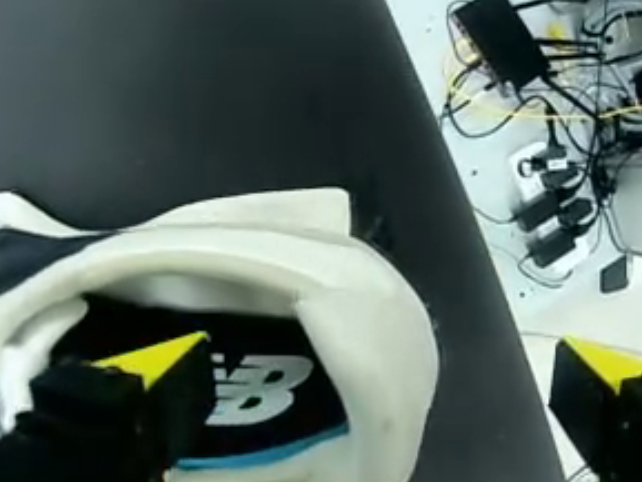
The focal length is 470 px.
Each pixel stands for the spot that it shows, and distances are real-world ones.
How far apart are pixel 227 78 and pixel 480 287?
5.76 inches

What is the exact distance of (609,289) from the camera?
100.9 cm

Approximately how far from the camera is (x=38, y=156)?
18.7 cm

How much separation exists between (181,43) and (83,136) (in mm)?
60

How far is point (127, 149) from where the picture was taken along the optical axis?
0.620ft

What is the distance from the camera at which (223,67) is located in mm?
186

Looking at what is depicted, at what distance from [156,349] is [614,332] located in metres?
1.271

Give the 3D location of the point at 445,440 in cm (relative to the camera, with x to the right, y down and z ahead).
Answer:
(6.0, 10.4, 21.8)

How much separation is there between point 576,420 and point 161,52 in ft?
0.656

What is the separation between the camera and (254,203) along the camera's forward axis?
0.184 meters

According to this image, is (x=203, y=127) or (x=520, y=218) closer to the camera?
(x=203, y=127)

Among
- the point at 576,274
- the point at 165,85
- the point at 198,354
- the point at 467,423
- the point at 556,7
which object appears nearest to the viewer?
the point at 198,354

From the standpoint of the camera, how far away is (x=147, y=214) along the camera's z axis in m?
0.193

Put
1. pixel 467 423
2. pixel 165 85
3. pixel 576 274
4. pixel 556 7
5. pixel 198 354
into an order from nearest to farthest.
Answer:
1. pixel 198 354
2. pixel 165 85
3. pixel 467 423
4. pixel 556 7
5. pixel 576 274

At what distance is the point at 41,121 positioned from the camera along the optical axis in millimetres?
184

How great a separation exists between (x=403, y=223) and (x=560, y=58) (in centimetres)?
81.8

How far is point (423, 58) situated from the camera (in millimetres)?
824

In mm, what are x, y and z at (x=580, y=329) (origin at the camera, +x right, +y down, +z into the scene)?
(646, 244, 1043)

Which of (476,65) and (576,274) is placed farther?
(576,274)

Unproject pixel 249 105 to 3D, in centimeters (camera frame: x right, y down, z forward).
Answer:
(-3.1, -5.6, 18.9)

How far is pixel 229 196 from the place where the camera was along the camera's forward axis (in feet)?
0.633

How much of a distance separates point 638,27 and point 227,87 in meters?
0.974

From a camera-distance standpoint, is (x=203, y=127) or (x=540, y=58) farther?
(x=540, y=58)
